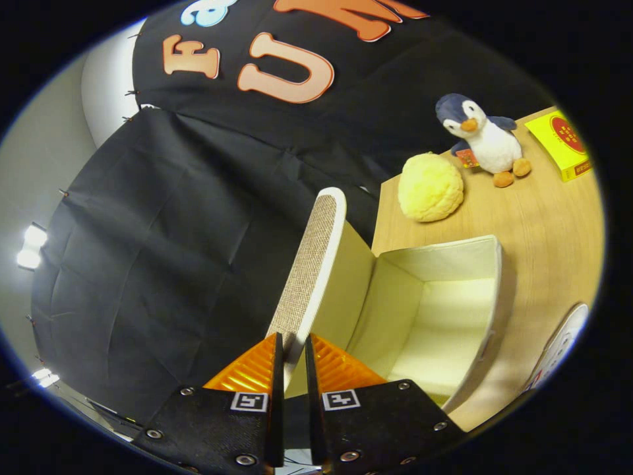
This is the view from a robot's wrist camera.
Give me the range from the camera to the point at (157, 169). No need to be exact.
Approximately 73 centimetres.
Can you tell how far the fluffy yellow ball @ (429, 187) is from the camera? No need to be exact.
I'd estimate 38 centimetres.
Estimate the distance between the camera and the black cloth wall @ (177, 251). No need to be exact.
Depth: 69 centimetres.
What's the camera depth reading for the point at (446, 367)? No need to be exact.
The camera is 25 centimetres from the point at (446, 367).
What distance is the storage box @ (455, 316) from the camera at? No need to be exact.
I'd estimate 29 centimetres.
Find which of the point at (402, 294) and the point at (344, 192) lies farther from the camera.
Probably the point at (344, 192).
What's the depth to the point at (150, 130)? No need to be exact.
Looks like 75 centimetres.
